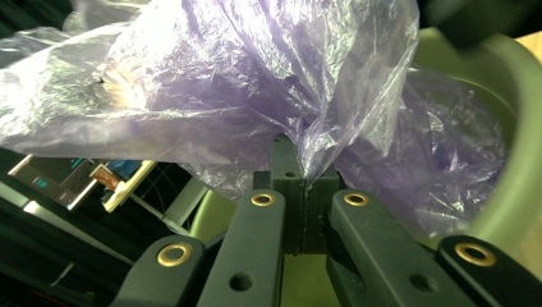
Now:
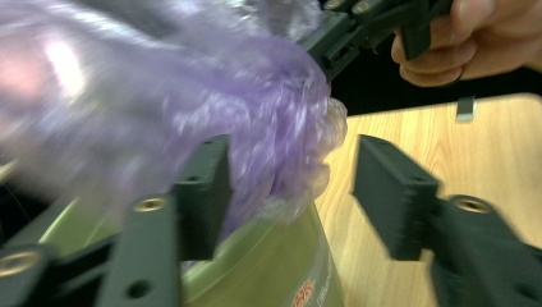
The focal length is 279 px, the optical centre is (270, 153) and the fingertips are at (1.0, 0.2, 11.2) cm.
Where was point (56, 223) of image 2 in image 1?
[200, 212]
